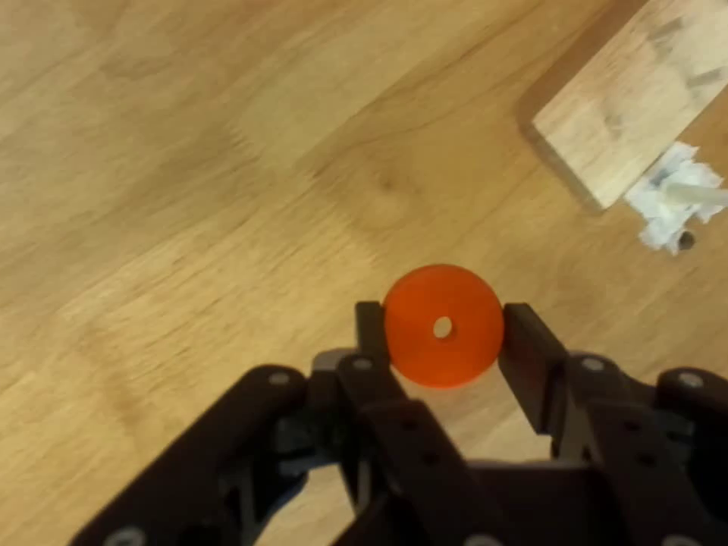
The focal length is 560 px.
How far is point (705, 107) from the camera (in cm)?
26.6
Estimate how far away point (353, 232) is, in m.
0.243
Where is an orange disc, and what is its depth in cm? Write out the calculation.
Location: (445, 317)
Edges: (442, 264), (446, 387)
Apparent span = sqrt((446 - 442)^2 + (387 - 264)^2) = 123 px
Physical span: about 3.6 cm
Depth = focal length * physical span / apparent span = 560 * 3.6 / 123 = 16.4 cm
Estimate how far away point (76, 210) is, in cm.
22.3
